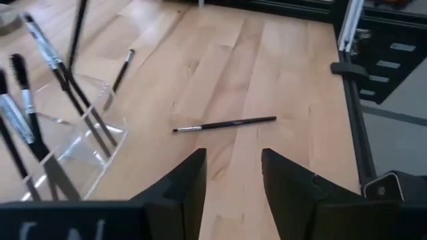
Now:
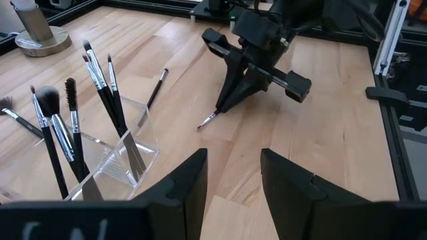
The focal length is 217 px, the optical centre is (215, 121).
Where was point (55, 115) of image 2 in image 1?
[3, 95]
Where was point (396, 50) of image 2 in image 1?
[358, 27]
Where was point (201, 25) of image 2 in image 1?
[168, 3]
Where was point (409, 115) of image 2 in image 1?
[371, 89]
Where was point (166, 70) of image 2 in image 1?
[132, 51]
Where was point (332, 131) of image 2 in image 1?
[299, 106]
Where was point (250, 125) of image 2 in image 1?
[220, 103]
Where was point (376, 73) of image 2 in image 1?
[340, 49]
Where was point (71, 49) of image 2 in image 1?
[24, 29]
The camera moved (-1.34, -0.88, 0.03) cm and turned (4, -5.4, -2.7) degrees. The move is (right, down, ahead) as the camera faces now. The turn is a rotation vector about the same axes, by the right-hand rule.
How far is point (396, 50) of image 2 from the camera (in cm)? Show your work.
In image 1: (358, 27)
Lens distortion: small
Without the rotation = (358, 27) rotated by (-4, 5.4, 2.7) degrees = (389, 46)
Disparity in x = 389 − 396 = -7 px, too small to triangulate
Depth by eye ≈ 45.9 cm
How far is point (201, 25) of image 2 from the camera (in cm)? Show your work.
In image 1: (168, 3)
Lens distortion: small
Without the rotation = (168, 3) rotated by (-4, 5.4, 2.7) degrees = (195, 22)
Disparity in x = 195 − 201 = -6 px, too small to triangulate
Depth by eye ≈ 54.4 cm
